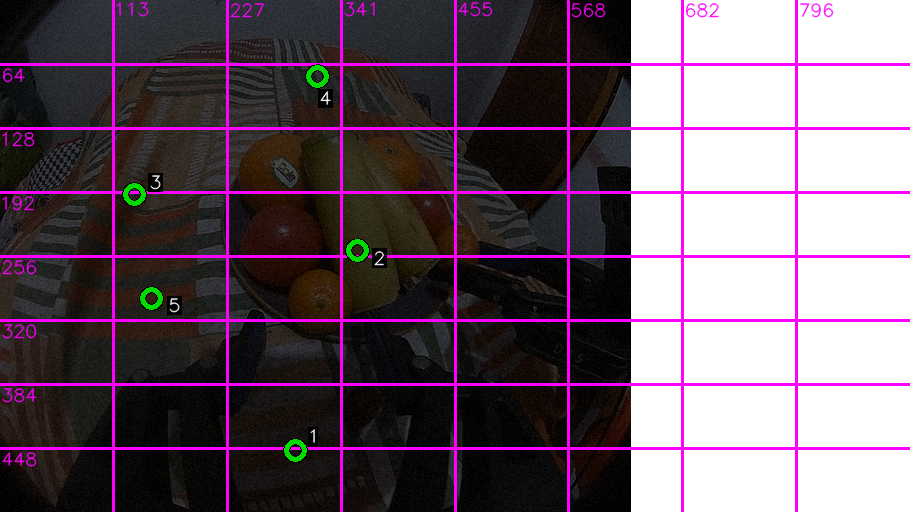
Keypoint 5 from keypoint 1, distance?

13.3 centimeters

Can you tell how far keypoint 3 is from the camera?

16.2 centimeters

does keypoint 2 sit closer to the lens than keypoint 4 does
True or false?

true

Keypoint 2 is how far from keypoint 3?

19.0 centimeters

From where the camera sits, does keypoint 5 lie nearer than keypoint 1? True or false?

false

